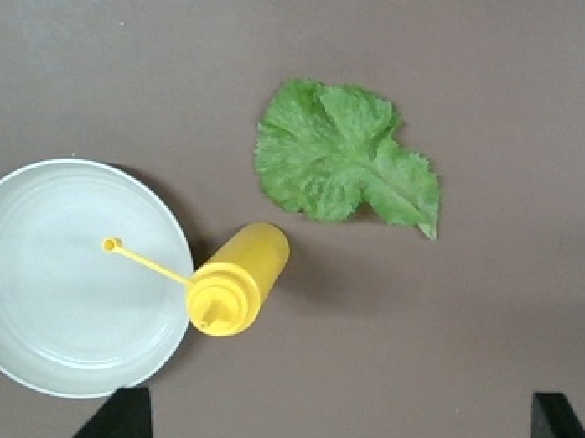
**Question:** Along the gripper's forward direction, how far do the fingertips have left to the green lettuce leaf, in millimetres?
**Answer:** 373 mm

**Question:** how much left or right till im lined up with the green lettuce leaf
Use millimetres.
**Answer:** left 33 mm

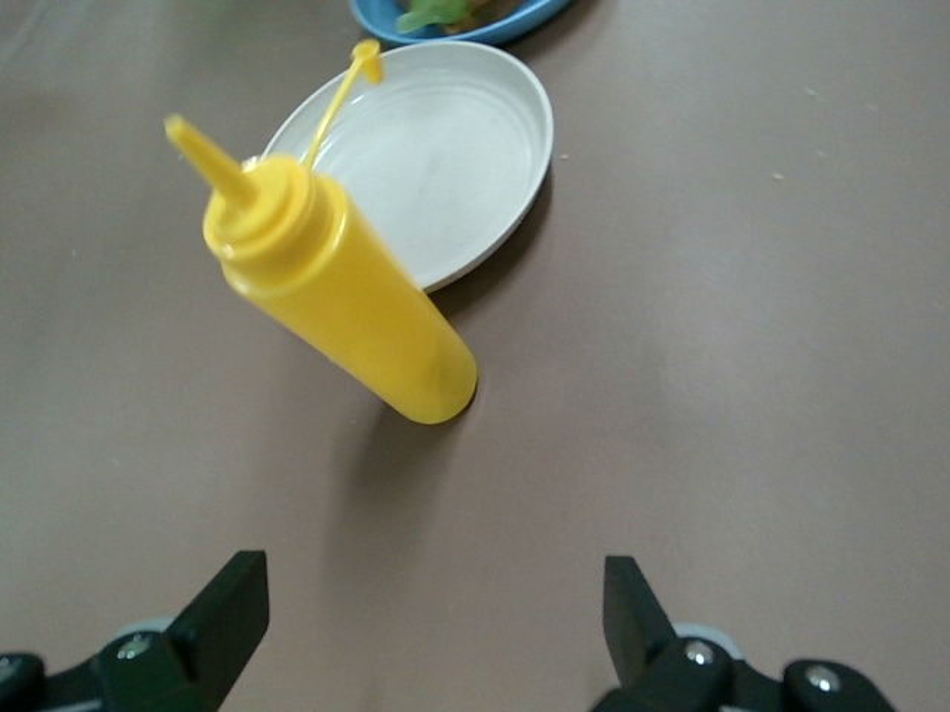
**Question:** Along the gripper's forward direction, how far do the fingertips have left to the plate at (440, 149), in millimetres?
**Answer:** 216 mm

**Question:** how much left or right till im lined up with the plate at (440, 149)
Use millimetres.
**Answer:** left 11 mm

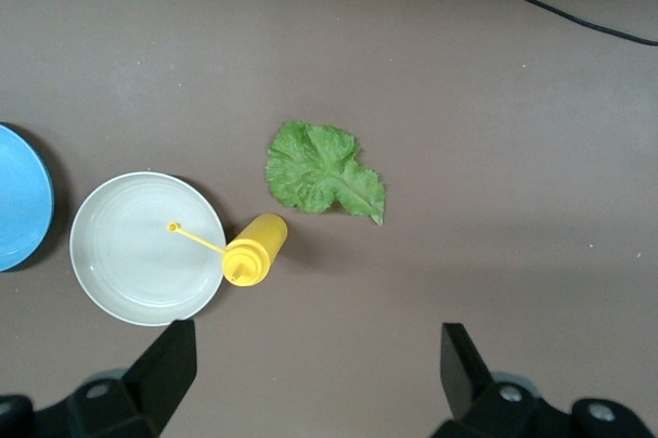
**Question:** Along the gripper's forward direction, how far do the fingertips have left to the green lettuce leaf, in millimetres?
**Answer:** 375 mm

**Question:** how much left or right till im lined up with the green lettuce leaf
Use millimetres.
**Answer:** left 29 mm

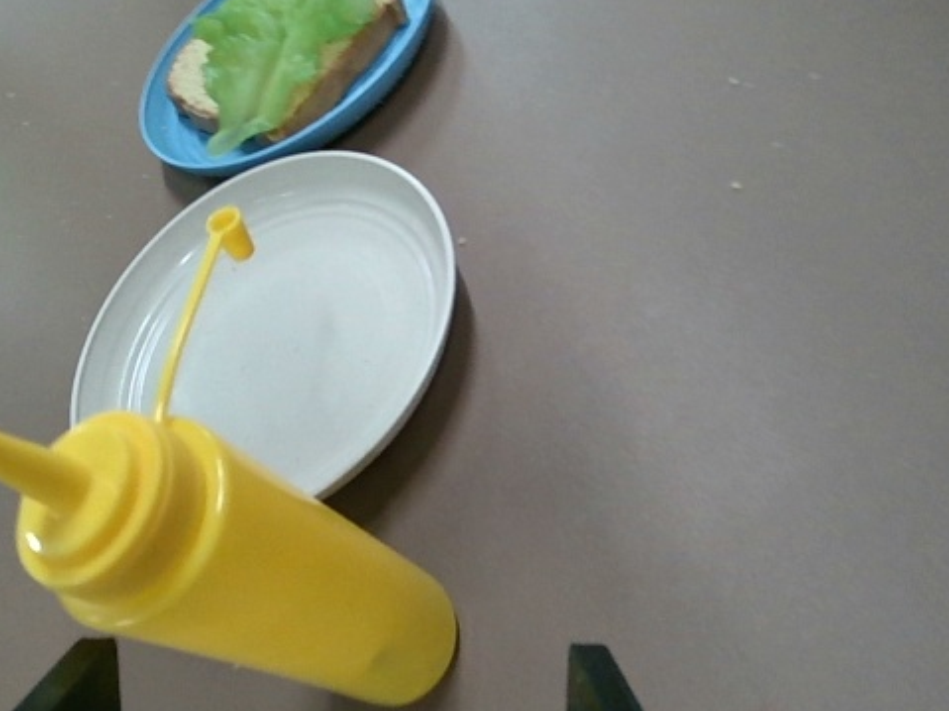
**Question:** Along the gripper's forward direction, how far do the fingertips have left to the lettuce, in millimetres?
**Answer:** 298 mm

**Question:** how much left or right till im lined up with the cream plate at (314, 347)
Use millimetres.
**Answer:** left 26 mm

